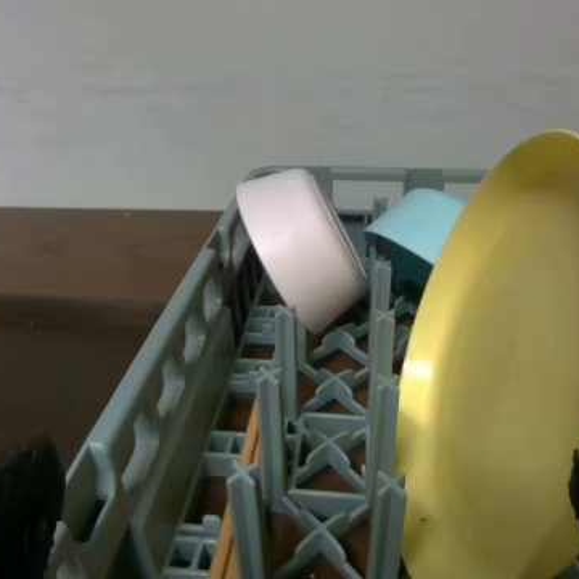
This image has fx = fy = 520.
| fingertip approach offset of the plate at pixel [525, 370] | 116 millimeters. |
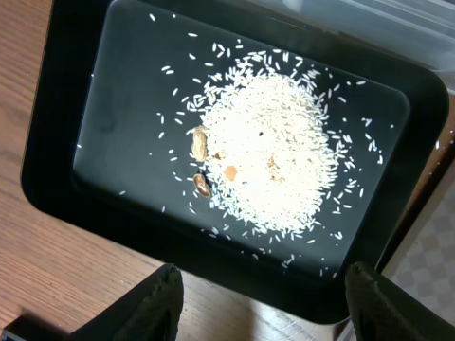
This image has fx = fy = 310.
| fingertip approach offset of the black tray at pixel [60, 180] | 164 millimeters. |
